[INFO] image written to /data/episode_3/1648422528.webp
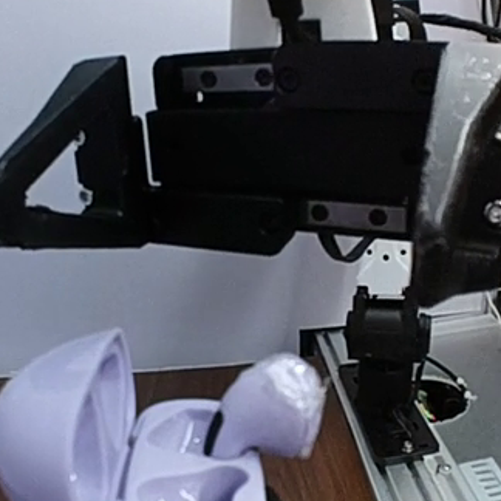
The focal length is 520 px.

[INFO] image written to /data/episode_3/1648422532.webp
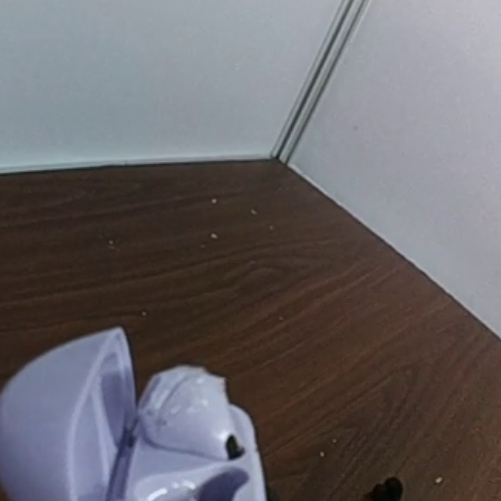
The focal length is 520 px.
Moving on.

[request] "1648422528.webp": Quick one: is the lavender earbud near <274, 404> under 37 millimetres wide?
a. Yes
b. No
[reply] a.
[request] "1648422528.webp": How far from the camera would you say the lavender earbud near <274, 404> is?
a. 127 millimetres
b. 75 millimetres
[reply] b.
